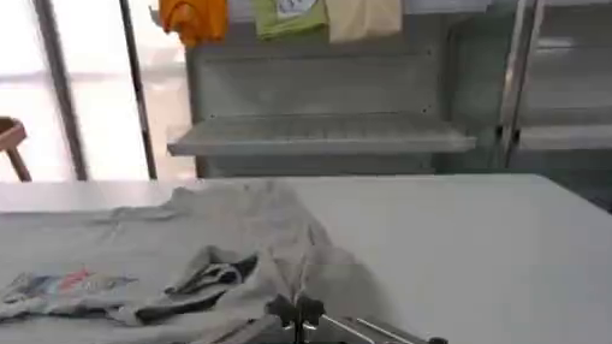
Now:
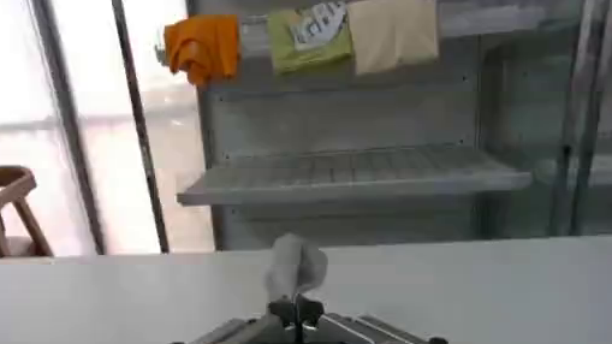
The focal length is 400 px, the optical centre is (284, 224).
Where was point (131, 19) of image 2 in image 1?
out of view
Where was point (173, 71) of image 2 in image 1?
[166, 31]
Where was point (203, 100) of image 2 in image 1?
[191, 61]
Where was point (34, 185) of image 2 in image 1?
[25, 136]
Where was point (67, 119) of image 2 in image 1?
[56, 73]
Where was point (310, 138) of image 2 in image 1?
[289, 101]
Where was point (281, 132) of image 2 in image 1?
[263, 94]
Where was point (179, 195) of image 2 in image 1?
[169, 145]
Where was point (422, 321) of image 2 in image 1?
[355, 217]
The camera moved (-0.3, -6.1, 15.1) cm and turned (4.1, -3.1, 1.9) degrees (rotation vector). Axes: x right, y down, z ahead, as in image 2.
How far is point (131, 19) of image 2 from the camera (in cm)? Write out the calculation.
Match in image 1: out of view, so can't triangulate
Depth ≈ 151.4 cm
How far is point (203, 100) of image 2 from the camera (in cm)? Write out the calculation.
Match in image 1: (191, 61)
Lens distortion: small
With the camera's turn undone = (191, 61) rotated by (-4.1, 3.1, -1.9) degrees = (211, 98)
Parallax in x = 211 - 203 = 8 px, too small to triangulate
Depth ≈ 134.5 cm
